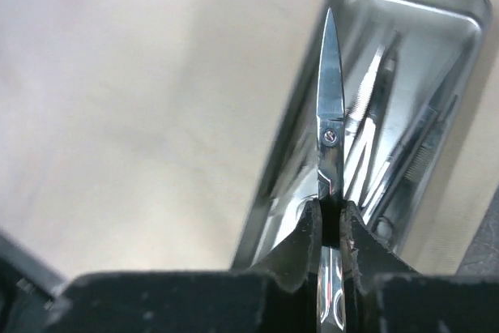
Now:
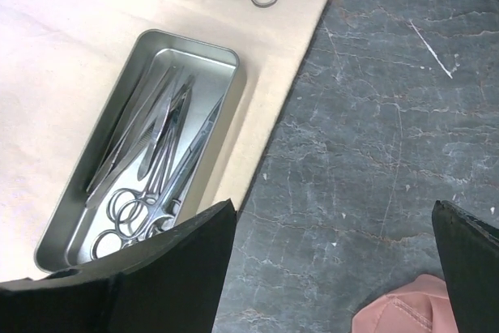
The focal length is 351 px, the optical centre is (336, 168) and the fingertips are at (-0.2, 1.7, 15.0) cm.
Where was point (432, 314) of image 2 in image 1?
out of view
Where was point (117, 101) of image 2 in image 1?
[303, 73]
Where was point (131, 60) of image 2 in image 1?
[321, 15]
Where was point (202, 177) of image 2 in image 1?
[420, 189]
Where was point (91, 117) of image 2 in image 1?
[273, 96]
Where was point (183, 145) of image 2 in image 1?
[388, 138]
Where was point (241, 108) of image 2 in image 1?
[476, 83]
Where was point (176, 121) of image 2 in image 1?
[380, 102]
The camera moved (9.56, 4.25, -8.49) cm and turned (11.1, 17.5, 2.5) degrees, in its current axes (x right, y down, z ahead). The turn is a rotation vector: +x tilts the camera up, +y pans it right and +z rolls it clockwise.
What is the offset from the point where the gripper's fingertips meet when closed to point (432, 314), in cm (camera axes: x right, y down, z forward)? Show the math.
Same point in image 1: out of view, so can't triangulate
Depth ≈ 25.5 cm
Right of the camera = (x - centre x) * depth / focal length = (432 - 336) * 25.5 / 351 = 7.0 cm
Down from the camera = (y - centre y) * depth / focal length = (314 - 168) * 25.5 / 351 = 10.6 cm
From the fingertips = (right, down, depth) - fingertips = (7.0, 10.6, 25.5) - (-0.2, 1.7, 15.0) = (7.2, 8.9, 10.5) cm
Would the fingertips close on that exact spot? no
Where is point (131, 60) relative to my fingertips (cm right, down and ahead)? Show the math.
Same point in image 1: (321, 15)
Lens distortion: small
With the camera's turn undone = (321, 15) rotated by (-11.1, -17.5, -2.5) degrees = (208, 87)
Shift in x = 208 - 131 = 77 px
Pixels from centre = 208 - 336 = -128 px
Depth = (focal length * move right - pixels from centre * move ahead) / shift = (351 * 9.56 - (-128) * (-8.49)) / 77 = (3355.56 - 1086.72) / 77 = 2268.84 / 77 = 29.5 cm
Right of the camera ≈ -17.4 cm
Down from the camera ≈ -9.1 cm
From the fingertips = (right, down, depth) - fingertips = (-17.4, -9.1, 29.5) - (-0.2, 1.7, 15.0) = (-17.2, -10.8, 14.5) cm
Would the fingertips close on that exact spot? no
